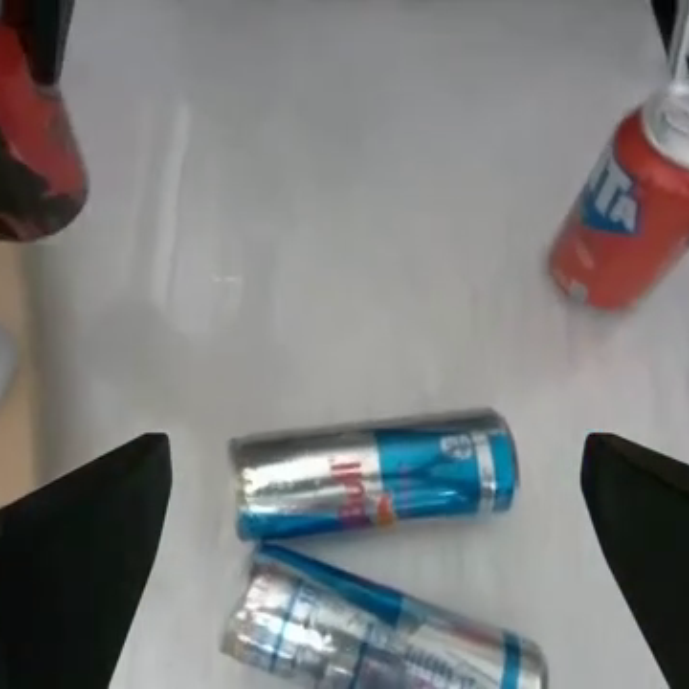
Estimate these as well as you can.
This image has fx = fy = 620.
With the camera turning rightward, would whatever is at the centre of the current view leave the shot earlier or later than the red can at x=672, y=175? earlier
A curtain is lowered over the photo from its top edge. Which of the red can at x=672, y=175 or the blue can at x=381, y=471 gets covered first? the red can
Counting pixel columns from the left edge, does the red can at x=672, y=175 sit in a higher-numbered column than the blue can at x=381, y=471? yes
